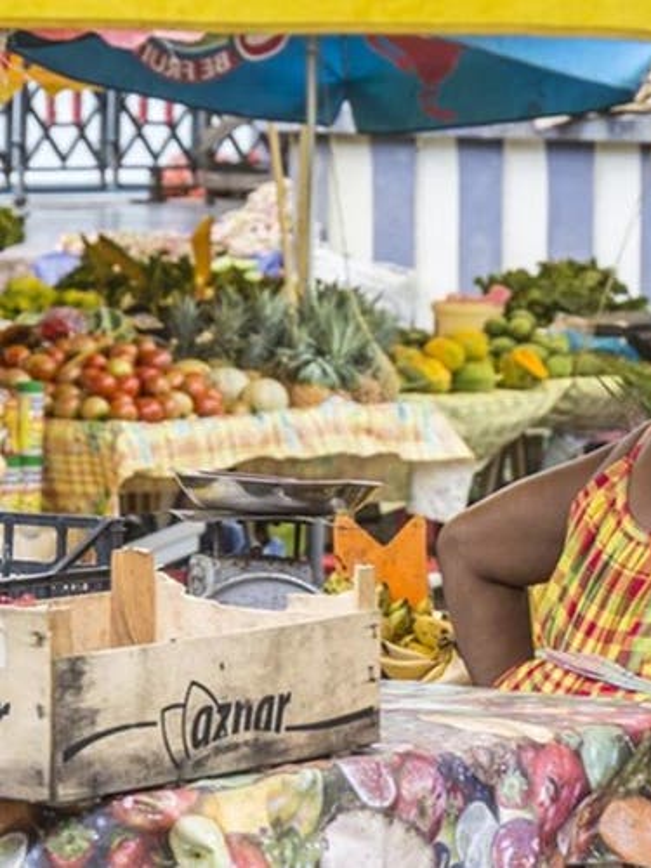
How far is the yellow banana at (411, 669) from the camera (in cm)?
809.6
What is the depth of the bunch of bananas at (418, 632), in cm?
855.6
